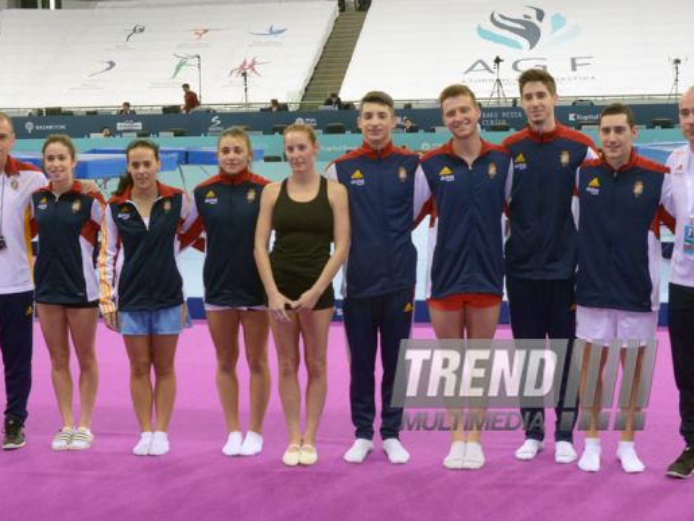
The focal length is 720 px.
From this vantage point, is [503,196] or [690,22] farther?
[690,22]

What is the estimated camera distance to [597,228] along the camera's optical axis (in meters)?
3.17

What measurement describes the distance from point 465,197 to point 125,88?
2022cm

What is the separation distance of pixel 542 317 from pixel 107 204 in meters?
2.12

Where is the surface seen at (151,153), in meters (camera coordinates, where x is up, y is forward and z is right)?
(0.51, 3.40, -0.92)

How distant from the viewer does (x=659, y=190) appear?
10.3 ft

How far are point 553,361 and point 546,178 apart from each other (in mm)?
836

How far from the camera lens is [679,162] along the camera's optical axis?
3113mm

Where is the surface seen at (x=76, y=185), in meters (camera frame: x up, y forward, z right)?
(0.37, 3.55, -1.34)

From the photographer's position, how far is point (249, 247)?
3349 millimetres

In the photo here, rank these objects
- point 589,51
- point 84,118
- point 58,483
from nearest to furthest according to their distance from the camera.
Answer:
point 58,483 < point 84,118 < point 589,51

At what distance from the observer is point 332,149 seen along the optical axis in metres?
12.6

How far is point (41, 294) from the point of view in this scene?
349cm

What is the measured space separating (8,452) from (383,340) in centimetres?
188

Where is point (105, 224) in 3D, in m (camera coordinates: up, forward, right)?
(0.17, 3.42, -1.15)

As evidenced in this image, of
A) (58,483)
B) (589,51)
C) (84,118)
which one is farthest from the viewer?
(589,51)

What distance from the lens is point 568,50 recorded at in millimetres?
20447

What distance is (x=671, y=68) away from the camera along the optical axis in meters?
18.8

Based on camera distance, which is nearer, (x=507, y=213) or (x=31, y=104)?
(x=507, y=213)

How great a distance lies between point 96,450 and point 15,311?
0.79 m

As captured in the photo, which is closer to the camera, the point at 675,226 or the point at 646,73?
the point at 675,226

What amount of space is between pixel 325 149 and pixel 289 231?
31.2ft

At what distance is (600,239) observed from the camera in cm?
317
